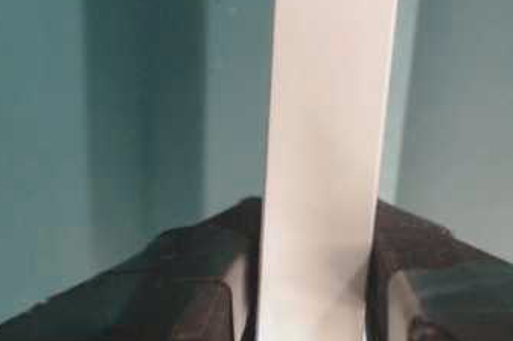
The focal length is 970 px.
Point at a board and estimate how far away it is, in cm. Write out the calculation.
Location: (338, 41)
Edges: (266, 154), (380, 160)
Apparent size = sqrt((380 - 266)^2 + (160 - 154)^2) = 114 px
True size: about 1.5 cm
Distance = focal length * true size / apparent size = 970 * 1.5 / 114 = 12.8 cm
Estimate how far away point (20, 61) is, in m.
0.24
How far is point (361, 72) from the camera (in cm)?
12.4
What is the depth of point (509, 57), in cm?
24.1
